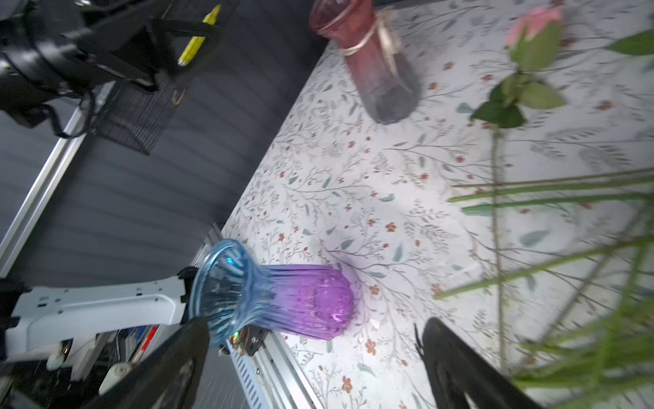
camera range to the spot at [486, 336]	262 millimetres
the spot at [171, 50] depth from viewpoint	245 millimetres
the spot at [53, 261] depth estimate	541 millimetres
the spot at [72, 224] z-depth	537 millimetres
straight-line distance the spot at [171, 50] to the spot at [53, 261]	620 millimetres
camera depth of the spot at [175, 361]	73 millimetres
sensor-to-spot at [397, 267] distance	349 millimetres
